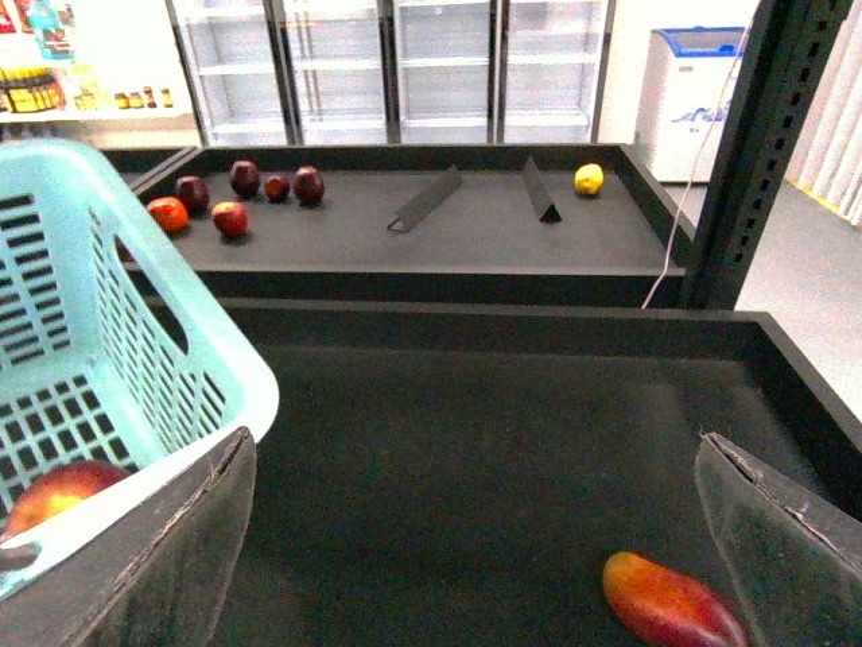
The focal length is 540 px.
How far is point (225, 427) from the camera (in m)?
0.261
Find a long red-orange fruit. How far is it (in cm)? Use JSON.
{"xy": [672, 604], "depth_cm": 43.5}
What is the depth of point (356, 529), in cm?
55.5
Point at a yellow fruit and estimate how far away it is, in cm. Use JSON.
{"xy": [589, 179], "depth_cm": 130.0}
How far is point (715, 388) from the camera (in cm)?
72.2
